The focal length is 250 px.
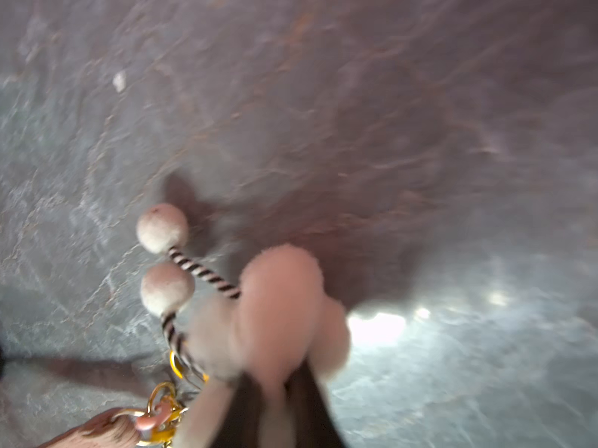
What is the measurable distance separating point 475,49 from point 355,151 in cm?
4.5

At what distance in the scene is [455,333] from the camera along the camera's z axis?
106mm

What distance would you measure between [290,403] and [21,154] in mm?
197

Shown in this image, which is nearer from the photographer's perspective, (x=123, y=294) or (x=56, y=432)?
(x=123, y=294)

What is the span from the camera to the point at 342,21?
88mm

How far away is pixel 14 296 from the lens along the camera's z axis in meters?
0.167

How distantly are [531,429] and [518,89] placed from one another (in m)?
0.118

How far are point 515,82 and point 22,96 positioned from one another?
0.746 feet

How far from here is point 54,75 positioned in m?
0.117

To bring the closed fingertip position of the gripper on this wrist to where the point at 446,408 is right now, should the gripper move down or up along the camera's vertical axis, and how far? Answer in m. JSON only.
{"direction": "down", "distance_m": 0.024}

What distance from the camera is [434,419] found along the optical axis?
0.384 ft

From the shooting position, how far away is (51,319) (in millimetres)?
163

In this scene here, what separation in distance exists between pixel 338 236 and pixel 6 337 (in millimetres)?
278

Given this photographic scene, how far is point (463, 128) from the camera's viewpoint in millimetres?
89

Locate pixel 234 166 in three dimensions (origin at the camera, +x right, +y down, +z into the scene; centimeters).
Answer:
(-2.9, -2.4, 10.9)

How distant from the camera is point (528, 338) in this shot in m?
0.101

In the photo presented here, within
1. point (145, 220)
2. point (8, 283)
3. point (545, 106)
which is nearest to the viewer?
point (545, 106)

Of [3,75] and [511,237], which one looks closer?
[511,237]

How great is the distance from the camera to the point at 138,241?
0.130 m

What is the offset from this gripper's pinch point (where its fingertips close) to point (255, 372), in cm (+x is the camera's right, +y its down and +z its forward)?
(-0.4, -0.8, -2.2)

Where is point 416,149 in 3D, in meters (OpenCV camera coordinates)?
(0.041, -0.025, 0.094)

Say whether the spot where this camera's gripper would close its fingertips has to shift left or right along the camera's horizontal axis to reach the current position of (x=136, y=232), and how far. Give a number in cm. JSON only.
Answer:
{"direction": "left", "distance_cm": 8.0}

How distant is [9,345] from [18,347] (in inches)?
0.47

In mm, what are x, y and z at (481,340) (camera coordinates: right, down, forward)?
(69, 41, 105)

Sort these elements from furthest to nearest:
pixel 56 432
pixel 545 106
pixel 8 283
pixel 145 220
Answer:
pixel 56 432 > pixel 8 283 > pixel 145 220 > pixel 545 106

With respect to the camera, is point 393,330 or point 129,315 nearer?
point 393,330

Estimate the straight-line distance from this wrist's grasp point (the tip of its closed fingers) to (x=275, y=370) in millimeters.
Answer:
23
